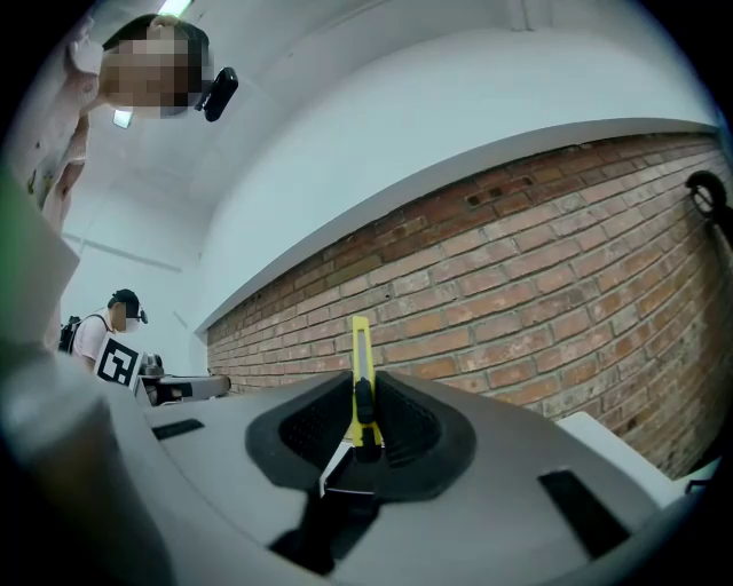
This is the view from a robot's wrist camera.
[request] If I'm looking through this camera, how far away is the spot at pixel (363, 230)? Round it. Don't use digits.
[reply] sixty-one centimetres
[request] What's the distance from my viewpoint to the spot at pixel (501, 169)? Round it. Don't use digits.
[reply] thirty-nine centimetres
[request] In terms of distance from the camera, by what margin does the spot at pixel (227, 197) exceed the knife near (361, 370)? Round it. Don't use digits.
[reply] one hundred thirty-eight centimetres
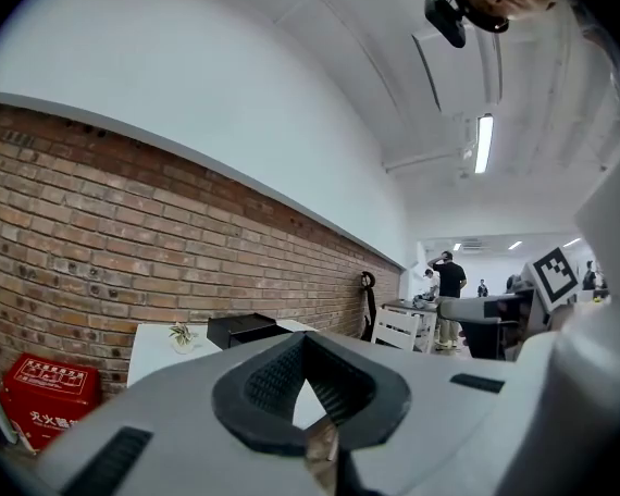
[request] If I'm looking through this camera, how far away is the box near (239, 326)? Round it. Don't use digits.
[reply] fifty-three centimetres
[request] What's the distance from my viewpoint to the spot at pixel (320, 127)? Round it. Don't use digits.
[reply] one hundred ten centimetres
